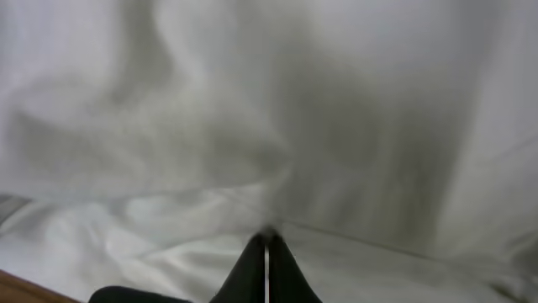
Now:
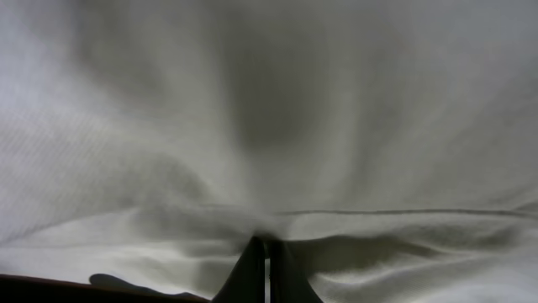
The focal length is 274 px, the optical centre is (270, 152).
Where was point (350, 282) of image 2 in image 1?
out of view
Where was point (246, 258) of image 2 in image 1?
on the gripper
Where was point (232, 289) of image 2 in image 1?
on the gripper
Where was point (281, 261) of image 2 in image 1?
on the gripper
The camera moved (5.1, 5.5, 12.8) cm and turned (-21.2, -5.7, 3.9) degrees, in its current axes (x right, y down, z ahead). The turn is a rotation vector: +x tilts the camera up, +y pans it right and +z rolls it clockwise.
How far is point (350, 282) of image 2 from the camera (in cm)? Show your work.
In image 1: out of view, so can't triangulate
Depth by eye ≈ 11.1 cm
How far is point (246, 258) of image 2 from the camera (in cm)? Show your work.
In image 1: it moves with the camera, so can't triangulate
Depth by eye ≈ 7.4 cm
